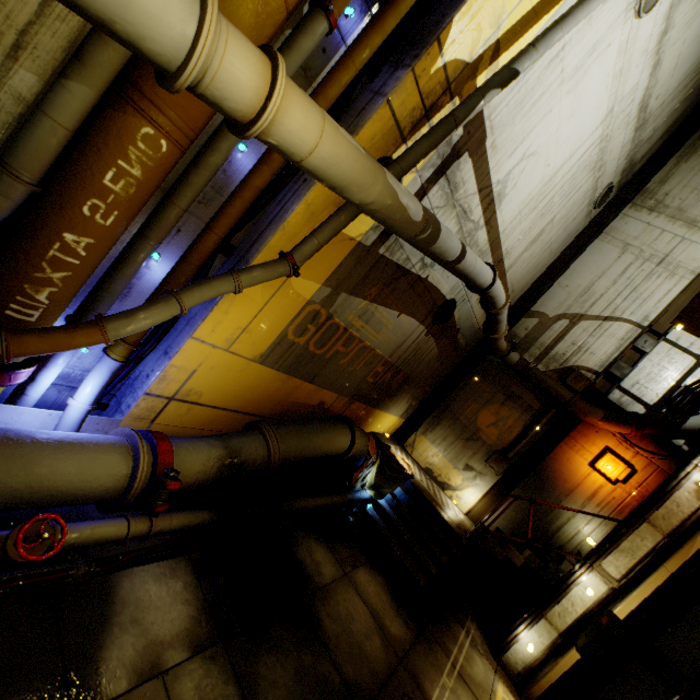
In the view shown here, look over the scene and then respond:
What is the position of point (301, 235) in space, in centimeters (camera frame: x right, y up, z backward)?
(-68, 161, -492)

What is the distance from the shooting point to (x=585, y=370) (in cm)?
1084

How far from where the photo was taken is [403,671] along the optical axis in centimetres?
551

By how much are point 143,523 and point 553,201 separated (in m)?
11.0

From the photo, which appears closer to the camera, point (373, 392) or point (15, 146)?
point (15, 146)

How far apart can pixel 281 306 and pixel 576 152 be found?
8.15m

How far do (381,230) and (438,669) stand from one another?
7675 millimetres

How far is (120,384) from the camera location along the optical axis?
5125 mm

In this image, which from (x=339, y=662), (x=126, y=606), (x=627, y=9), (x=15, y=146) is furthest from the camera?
(x=627, y=9)

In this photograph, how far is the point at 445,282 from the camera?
27.2ft

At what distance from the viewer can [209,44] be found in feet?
6.77

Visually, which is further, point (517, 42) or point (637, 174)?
point (637, 174)

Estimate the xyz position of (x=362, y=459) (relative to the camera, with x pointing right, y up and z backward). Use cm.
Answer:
(32, -280, -891)

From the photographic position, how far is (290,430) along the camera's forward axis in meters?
6.12

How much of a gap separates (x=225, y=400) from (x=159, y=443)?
69.4 inches

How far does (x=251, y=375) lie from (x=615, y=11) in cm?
896

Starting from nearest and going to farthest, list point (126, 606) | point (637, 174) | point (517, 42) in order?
point (126, 606) < point (517, 42) < point (637, 174)

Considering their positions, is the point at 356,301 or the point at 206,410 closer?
the point at 206,410

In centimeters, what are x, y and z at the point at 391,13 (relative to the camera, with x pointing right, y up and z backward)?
(46, 374, -389)

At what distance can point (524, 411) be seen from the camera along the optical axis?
444 inches

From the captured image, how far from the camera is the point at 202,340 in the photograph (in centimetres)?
498

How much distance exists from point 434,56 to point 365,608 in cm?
844

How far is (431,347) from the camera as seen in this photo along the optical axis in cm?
1012
